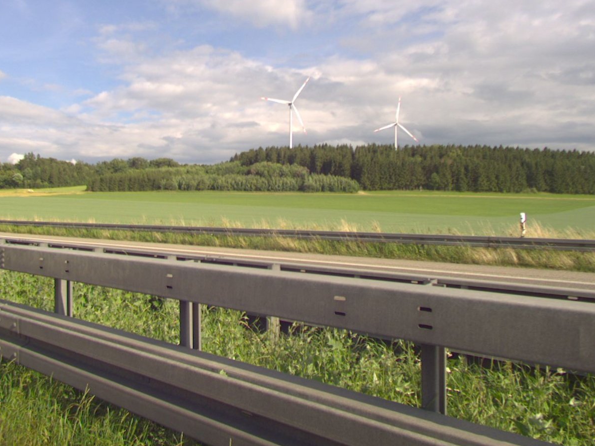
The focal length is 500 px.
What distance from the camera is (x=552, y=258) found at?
1405cm

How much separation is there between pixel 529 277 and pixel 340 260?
16.1 ft

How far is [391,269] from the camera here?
42.6ft

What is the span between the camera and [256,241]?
1920cm

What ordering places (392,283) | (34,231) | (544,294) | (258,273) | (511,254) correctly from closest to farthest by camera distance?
(544,294)
(392,283)
(258,273)
(511,254)
(34,231)

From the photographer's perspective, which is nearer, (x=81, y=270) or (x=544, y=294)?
(x=544, y=294)

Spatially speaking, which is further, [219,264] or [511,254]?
[511,254]

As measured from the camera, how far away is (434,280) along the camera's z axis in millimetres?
11179

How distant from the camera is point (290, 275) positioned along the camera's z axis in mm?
11803

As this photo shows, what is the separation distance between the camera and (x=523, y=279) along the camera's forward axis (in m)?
11.3

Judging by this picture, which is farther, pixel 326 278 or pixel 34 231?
pixel 34 231

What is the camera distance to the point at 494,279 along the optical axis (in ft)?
37.7

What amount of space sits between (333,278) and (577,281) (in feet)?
16.0

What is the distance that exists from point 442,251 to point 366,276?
466 centimetres

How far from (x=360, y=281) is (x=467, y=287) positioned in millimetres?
2053

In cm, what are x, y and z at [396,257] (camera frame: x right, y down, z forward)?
(296, 101, 1599)

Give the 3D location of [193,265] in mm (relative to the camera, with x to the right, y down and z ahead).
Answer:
(-2874, 1147, 13446)

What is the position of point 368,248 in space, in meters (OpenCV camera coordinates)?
(2.24, 0.80, 16.85)

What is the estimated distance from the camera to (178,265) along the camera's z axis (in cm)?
1351

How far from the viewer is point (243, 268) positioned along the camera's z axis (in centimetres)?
1287

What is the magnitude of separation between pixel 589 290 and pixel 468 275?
7.92ft

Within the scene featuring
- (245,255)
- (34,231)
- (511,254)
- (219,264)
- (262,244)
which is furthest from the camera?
(34,231)

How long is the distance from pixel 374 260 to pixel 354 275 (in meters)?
3.36
